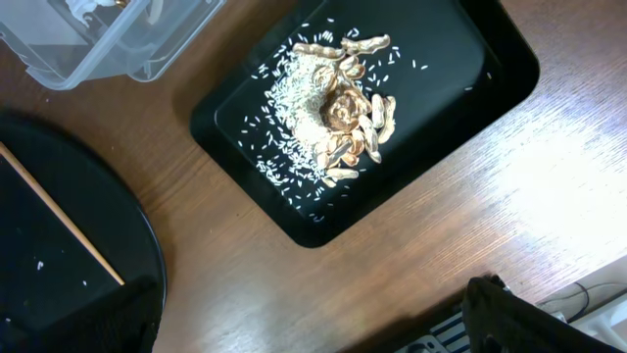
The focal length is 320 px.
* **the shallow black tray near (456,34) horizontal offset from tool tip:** Right: 130mm.
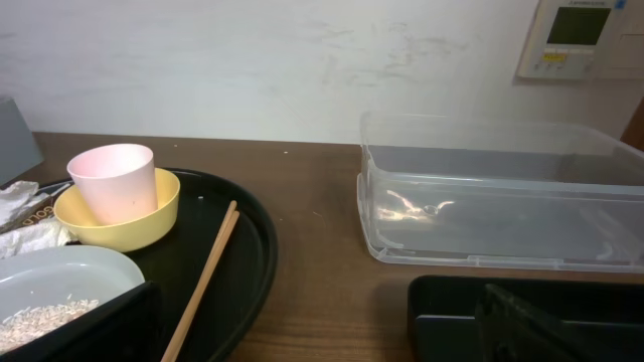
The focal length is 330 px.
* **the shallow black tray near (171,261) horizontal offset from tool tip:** Left: 153mm.
